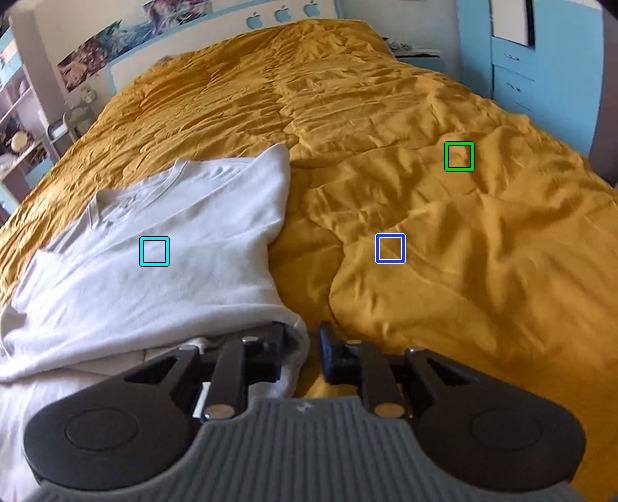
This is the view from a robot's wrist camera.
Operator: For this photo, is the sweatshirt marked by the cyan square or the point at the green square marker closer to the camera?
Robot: the sweatshirt marked by the cyan square
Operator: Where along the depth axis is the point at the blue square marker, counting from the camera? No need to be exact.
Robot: 18 cm
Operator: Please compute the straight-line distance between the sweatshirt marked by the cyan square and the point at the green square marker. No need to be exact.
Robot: 30 cm
